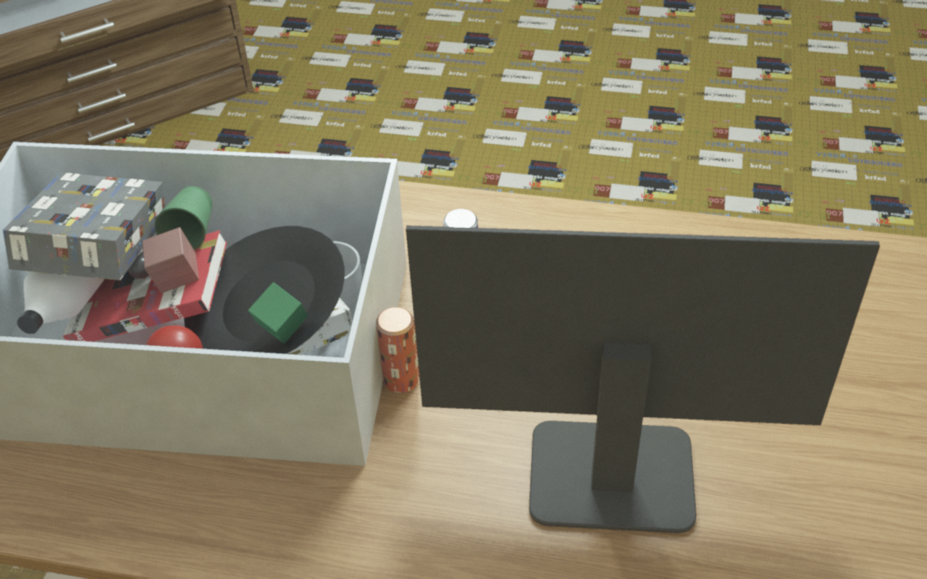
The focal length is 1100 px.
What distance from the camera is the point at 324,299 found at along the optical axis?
5.089 feet

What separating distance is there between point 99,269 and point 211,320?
174 mm

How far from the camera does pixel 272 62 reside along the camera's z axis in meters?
3.316

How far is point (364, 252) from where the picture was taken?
5.860 feet

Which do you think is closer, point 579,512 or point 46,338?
point 579,512

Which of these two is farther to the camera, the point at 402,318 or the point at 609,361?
the point at 402,318

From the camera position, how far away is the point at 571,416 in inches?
62.08

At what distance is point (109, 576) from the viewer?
1432 millimetres

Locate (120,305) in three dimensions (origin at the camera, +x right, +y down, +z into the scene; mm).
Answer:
(-498, 24, 1602)

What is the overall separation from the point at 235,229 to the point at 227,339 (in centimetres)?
27.4

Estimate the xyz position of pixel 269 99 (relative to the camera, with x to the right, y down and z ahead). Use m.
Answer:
(-0.562, -0.549, 3.185)

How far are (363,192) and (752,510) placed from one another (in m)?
0.732

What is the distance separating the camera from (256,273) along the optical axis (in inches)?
64.28

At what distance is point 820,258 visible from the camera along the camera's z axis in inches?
46.39

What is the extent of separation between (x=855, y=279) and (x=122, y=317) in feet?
3.251

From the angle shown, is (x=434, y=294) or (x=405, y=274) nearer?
(x=434, y=294)

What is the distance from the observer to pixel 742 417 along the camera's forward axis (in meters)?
1.383
